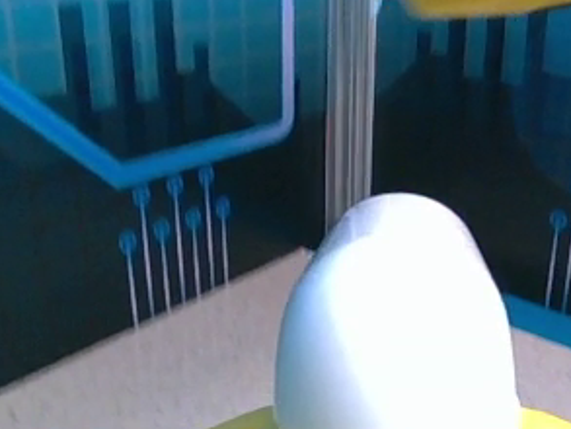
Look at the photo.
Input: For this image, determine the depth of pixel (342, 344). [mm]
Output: Pixel (342, 344) sits about 64 mm away.
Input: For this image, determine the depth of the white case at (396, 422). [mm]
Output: The white case at (396, 422) sits about 59 mm away.
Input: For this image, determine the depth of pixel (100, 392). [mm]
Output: Pixel (100, 392) sits about 638 mm away.
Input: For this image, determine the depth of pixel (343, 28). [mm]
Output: Pixel (343, 28) sits about 802 mm away.
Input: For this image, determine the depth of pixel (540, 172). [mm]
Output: Pixel (540, 172) sits about 714 mm away.
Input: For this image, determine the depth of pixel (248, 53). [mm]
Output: Pixel (248, 53) sits about 742 mm away.
